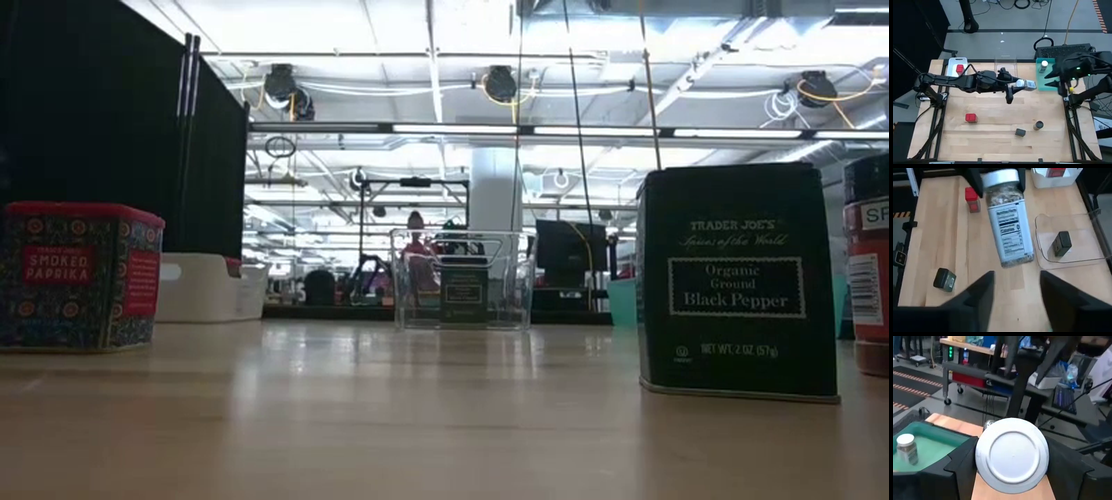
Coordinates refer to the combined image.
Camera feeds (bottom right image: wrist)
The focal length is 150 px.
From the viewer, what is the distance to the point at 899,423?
1009mm

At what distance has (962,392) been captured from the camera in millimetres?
2918

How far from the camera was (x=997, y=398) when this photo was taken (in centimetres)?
305.1

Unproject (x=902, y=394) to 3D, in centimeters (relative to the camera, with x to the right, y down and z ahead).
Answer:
(-170.4, -40.2, 242.6)

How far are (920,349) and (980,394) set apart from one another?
2.520 meters

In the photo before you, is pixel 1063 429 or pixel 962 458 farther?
pixel 1063 429

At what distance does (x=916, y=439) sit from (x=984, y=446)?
0.595 metres

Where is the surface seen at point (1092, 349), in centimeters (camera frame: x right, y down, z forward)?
(12.8, -9.7, 21.6)

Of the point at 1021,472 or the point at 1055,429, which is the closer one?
the point at 1021,472

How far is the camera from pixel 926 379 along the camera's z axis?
122.89 inches

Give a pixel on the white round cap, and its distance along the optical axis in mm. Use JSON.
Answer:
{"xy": [1012, 455], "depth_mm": 87}

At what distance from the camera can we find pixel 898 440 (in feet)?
1.361

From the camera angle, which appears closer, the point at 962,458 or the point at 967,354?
the point at 962,458

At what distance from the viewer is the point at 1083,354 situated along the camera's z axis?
22.2 cm

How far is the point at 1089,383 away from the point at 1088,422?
2513mm

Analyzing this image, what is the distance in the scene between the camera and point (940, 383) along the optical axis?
3133 millimetres

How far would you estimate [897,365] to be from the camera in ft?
11.481

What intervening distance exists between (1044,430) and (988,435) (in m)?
2.332
